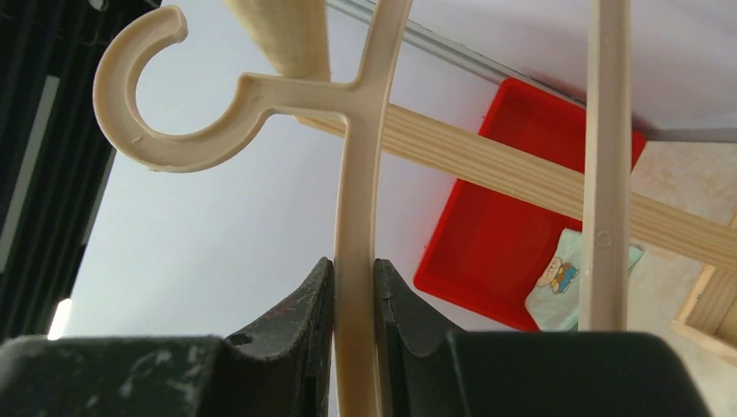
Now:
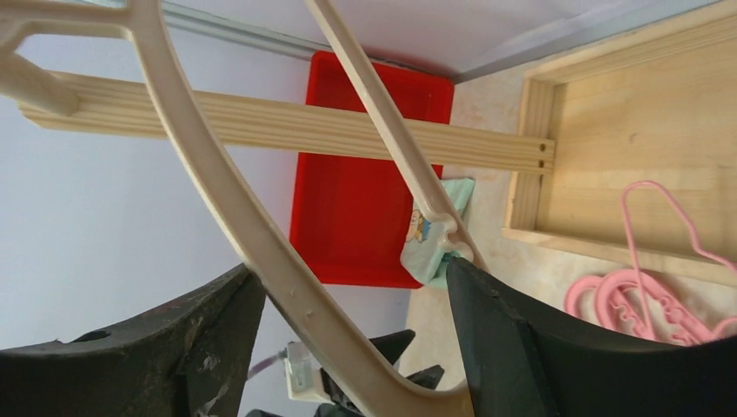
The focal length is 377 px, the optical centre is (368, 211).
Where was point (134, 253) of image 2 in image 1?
[292, 219]
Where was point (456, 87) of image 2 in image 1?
[649, 144]
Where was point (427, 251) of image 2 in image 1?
[561, 305]
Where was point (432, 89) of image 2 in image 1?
hidden
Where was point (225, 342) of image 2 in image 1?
on the gripper
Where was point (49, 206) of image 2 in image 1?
[243, 162]
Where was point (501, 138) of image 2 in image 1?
[710, 228]
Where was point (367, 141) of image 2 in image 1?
[563, 197]
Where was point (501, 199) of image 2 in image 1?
[674, 284]
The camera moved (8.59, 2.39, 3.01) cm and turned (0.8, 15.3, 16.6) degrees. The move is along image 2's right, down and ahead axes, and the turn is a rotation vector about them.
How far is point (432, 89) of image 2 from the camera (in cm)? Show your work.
Match in image 1: hidden, so can't triangulate
Depth by eye ≈ 78.9 cm
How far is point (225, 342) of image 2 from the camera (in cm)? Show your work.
Match in image 1: it moves with the camera, so can't triangulate
Depth by eye ≈ 10.3 cm
